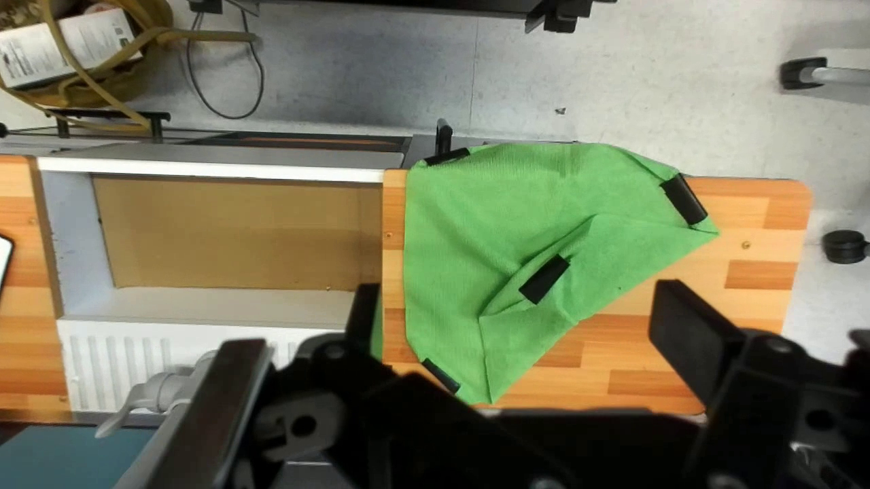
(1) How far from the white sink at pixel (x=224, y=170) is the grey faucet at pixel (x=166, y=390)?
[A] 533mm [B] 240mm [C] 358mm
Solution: B
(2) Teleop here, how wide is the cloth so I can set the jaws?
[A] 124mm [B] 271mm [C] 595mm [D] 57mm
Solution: B
